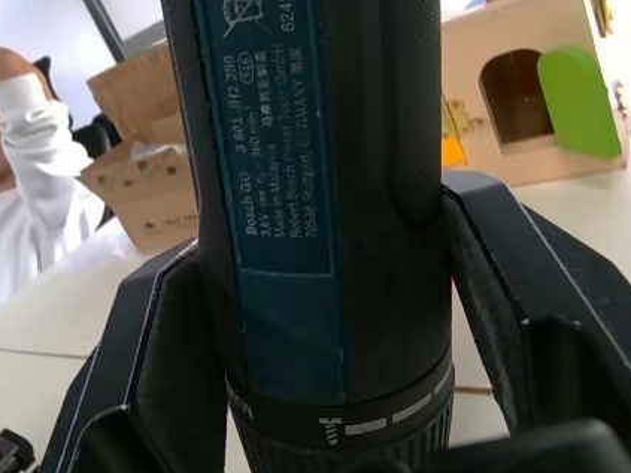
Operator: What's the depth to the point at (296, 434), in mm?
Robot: roughly 90 mm
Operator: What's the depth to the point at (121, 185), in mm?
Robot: roughly 667 mm
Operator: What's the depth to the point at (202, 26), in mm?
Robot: roughly 67 mm
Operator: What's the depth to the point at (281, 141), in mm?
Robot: roughly 70 mm
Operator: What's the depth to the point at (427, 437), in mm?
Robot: roughly 96 mm
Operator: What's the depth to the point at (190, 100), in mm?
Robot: roughly 72 mm
